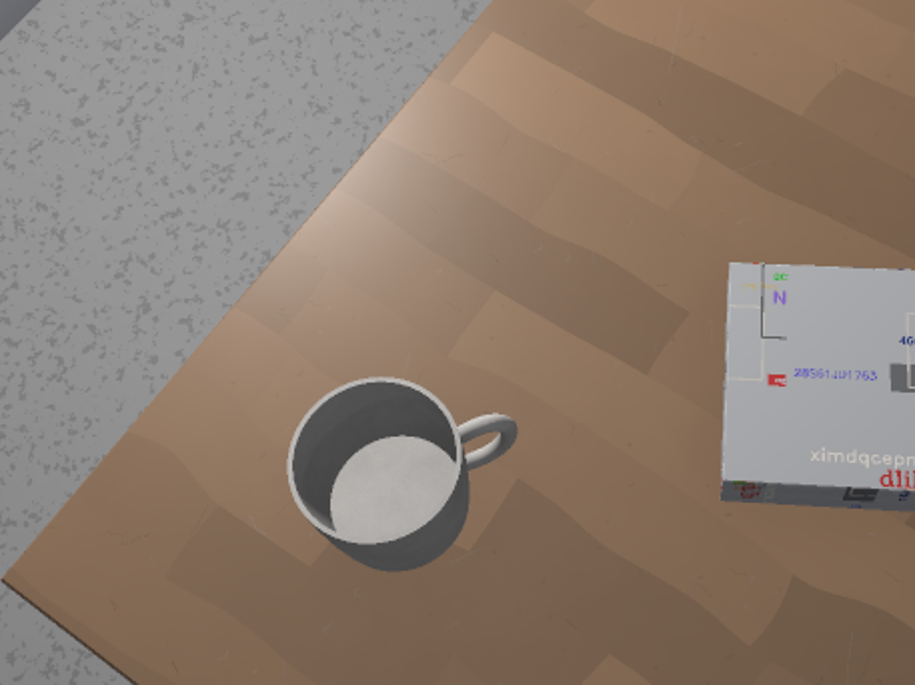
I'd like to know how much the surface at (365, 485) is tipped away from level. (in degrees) 0 degrees
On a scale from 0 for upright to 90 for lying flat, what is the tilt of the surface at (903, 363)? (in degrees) 90 degrees
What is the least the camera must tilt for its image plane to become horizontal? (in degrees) 26 degrees
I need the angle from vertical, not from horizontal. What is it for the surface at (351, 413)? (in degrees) 3 degrees
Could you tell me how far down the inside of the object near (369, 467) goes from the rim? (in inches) 2.9 inches
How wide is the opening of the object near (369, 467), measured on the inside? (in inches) 3.5 inches
